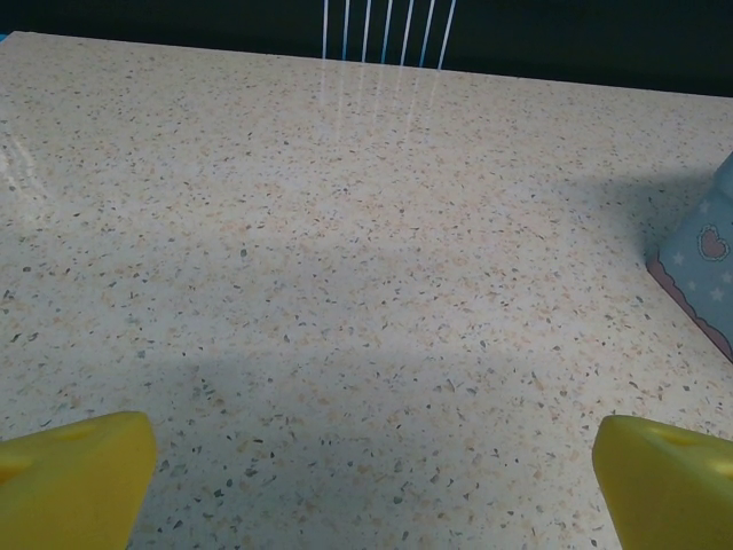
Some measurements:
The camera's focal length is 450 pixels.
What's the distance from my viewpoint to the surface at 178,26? It's about 394 millimetres away.
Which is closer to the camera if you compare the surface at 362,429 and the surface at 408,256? That's the surface at 362,429.
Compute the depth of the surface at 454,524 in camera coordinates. The camera is 155 millimetres from the surface at 454,524.
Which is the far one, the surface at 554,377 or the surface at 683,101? It would be the surface at 683,101.
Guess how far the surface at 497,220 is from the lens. Close to 270 millimetres.
